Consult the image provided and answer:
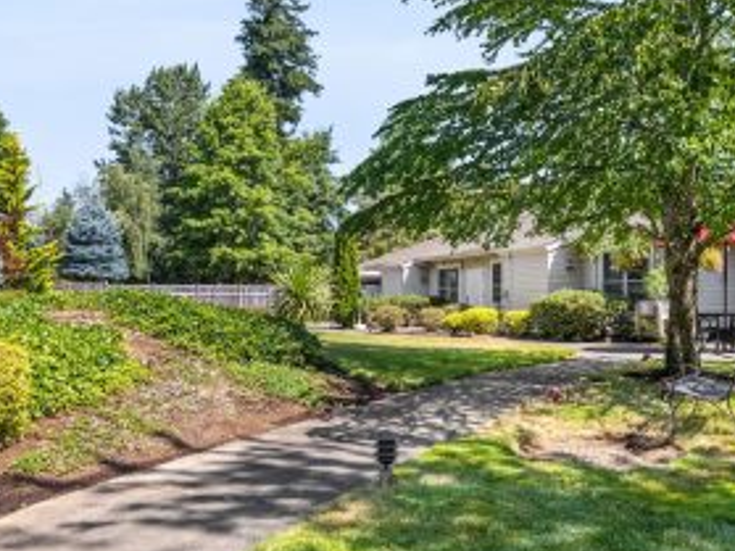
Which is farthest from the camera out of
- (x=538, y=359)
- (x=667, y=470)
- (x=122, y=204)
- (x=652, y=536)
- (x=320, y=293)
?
(x=122, y=204)

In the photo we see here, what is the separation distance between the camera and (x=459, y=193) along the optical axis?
10.1m

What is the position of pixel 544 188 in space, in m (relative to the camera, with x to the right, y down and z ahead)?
(2.21, -1.07, 9.62)

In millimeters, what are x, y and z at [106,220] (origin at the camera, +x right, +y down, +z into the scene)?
(-13989, -2898, 41714)

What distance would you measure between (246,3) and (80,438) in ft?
146

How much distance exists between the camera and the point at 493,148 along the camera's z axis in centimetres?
973

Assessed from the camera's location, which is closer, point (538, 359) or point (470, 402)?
point (470, 402)

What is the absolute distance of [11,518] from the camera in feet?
16.5

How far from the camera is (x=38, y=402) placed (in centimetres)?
711

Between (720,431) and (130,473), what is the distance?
17.7ft

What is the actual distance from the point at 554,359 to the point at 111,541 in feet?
37.5

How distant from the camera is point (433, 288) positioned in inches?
1261

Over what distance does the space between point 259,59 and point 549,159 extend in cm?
4056

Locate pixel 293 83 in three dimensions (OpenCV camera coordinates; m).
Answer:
(-4.42, -11.50, 46.98)

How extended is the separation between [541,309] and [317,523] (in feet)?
58.2

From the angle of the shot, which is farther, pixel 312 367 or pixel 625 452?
pixel 312 367

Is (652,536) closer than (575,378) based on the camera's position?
Yes

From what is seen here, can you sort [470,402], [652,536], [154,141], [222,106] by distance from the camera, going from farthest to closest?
1. [154,141]
2. [222,106]
3. [470,402]
4. [652,536]

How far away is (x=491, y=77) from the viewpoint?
969 centimetres

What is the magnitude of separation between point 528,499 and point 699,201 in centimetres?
597

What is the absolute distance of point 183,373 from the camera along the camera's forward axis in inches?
357

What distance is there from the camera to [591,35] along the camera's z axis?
883cm

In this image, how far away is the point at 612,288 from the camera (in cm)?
2271
